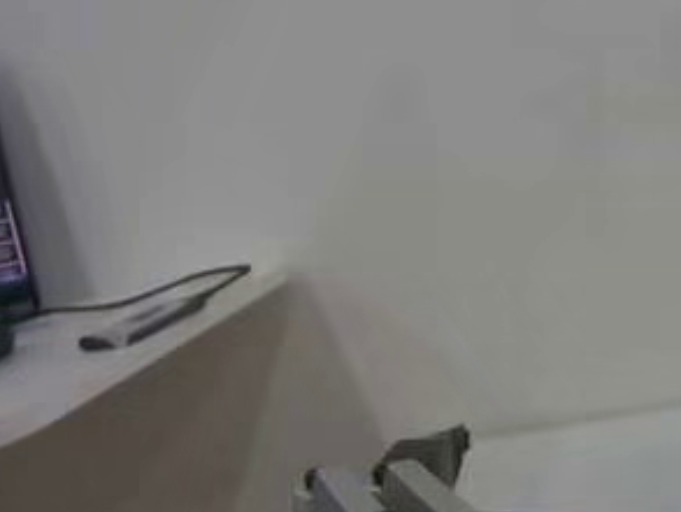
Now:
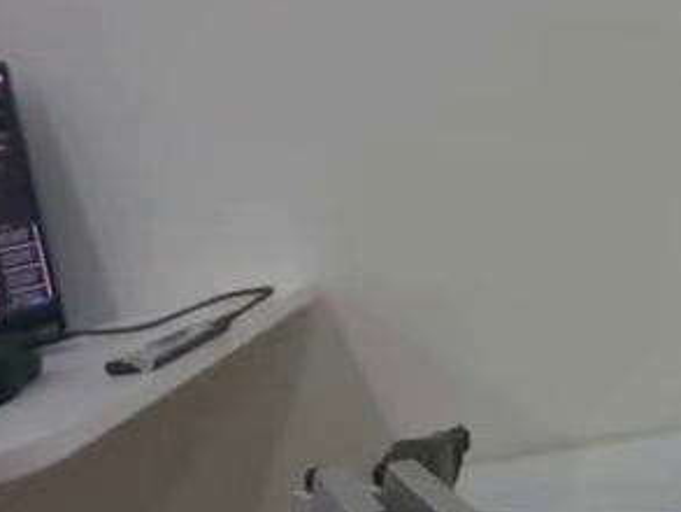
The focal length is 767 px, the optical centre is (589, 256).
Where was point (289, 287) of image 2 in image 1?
[266, 266]
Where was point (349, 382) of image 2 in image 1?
[328, 361]
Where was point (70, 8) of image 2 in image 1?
out of view
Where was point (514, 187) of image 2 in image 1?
[493, 166]
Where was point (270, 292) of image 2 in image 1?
[247, 270]
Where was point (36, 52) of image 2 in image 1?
[9, 32]
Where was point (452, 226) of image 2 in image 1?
[430, 205]
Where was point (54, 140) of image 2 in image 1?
[27, 116]
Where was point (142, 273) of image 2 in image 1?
[118, 251]
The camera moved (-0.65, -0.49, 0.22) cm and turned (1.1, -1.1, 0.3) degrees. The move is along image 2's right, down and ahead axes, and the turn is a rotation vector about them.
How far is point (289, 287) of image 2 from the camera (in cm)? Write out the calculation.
Match in image 1: (266, 266)
Lens distortion: small
With the camera's turn undone = (266, 266) rotated by (-1.1, 1.1, -0.3) degrees = (283, 282)
Disparity in x = 283 - 289 = -6 px, too small to triangulate
Depth by eye ~ 71.3 cm
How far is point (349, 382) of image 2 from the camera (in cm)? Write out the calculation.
Match in image 1: (328, 361)
Lens distortion: small
With the camera's turn undone = (328, 361) rotated by (-1.1, 1.1, -0.3) degrees = (344, 377)
Disparity in x = 344 - 349 = -5 px, too small to triangulate
Depth by eye ~ 74.0 cm
